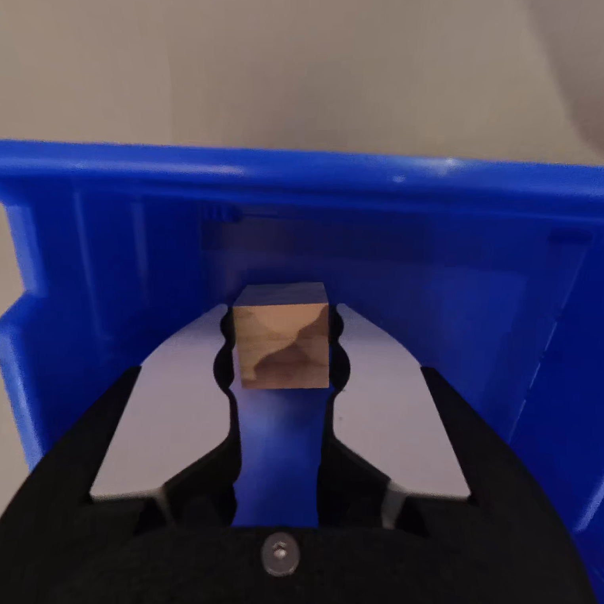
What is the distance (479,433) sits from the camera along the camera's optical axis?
73 mm

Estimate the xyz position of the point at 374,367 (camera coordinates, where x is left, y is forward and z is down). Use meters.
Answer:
(-0.020, 0.092, 0.020)

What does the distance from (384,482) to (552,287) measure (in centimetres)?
15.5

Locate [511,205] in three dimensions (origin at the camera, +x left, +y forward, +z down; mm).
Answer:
(-44, 73, -20)

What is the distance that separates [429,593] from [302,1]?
0.607 feet

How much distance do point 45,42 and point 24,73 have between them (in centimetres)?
1.6

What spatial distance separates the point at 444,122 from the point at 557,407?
146mm

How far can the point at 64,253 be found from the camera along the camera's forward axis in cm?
7.8

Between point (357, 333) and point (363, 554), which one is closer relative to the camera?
point (363, 554)

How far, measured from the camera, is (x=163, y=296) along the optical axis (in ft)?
0.42

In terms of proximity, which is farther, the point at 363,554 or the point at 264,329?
the point at 264,329

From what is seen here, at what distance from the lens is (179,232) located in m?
0.14

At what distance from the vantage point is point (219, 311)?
0.383 feet

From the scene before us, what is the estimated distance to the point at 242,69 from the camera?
0.470ft

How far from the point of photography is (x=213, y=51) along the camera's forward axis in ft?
0.47

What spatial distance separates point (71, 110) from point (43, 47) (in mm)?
23

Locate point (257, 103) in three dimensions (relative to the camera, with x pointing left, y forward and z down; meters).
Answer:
(0.020, 0.147, -0.085)

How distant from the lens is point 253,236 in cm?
15.9

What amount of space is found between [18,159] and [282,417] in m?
0.17

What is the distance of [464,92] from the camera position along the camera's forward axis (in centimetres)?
14.6
